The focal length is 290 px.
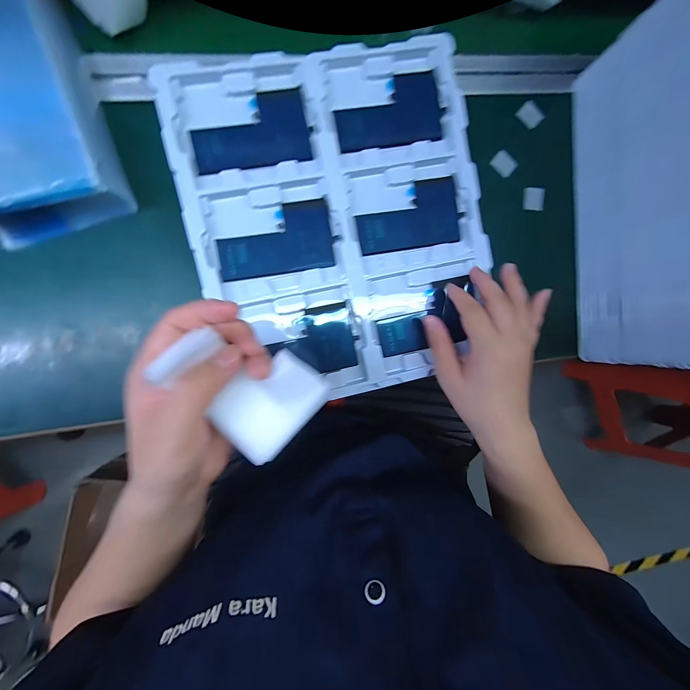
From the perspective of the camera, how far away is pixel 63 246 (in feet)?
0.890

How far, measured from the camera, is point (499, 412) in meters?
0.252

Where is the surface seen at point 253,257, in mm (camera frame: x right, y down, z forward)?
(-87, -83, 276)

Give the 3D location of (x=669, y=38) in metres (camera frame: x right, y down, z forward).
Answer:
(0.292, -0.275, 0.261)

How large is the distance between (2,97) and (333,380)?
348 mm

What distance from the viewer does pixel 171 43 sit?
0.300 m

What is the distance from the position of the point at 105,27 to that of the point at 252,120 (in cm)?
14.0

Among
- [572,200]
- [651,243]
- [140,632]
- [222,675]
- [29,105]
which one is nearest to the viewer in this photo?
[222,675]

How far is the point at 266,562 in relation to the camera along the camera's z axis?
196 mm

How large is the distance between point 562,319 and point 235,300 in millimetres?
378

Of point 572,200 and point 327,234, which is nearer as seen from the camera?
point 327,234

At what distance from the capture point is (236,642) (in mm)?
159

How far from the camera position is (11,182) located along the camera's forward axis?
8.95 inches

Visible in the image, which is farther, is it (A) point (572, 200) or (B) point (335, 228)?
(A) point (572, 200)

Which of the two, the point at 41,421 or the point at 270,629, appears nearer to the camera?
the point at 270,629

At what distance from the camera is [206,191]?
26.4 cm

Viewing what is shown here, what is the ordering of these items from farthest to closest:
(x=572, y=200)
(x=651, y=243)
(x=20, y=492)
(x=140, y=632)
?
1. (x=20, y=492)
2. (x=572, y=200)
3. (x=651, y=243)
4. (x=140, y=632)

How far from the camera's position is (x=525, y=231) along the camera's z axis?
381 millimetres

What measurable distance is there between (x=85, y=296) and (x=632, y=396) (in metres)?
1.566

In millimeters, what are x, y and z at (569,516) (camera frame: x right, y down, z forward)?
(224, 170, 289)

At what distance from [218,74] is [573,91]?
1.258 ft

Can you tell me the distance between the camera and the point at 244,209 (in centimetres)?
27.2
